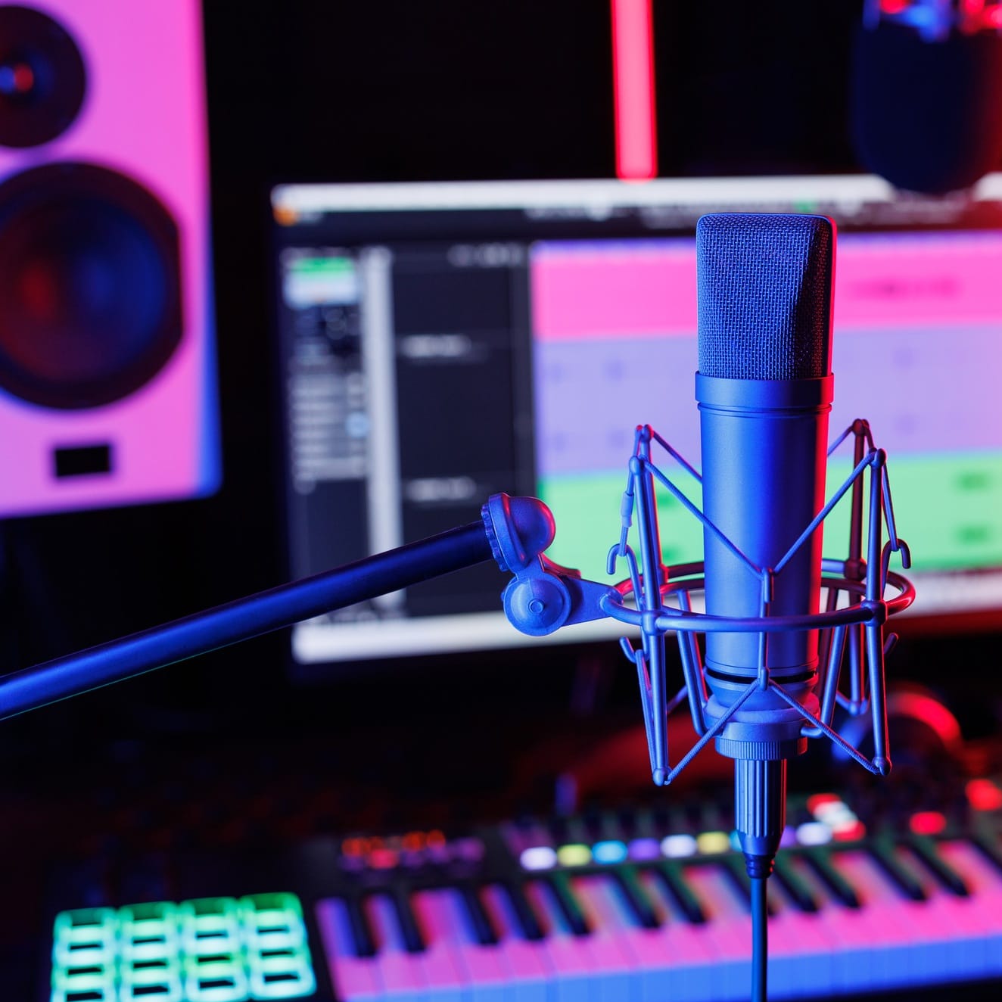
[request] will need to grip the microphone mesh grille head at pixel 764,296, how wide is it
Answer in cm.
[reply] about 4.7 centimeters
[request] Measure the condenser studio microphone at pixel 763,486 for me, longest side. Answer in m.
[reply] about 0.238 meters
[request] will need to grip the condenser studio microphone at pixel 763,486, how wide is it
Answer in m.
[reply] about 0.042 meters
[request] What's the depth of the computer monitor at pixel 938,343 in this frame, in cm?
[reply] about 159.2 centimeters
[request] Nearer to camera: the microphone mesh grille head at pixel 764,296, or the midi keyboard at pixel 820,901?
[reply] the microphone mesh grille head
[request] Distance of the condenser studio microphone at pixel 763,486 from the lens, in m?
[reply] about 0.853 meters
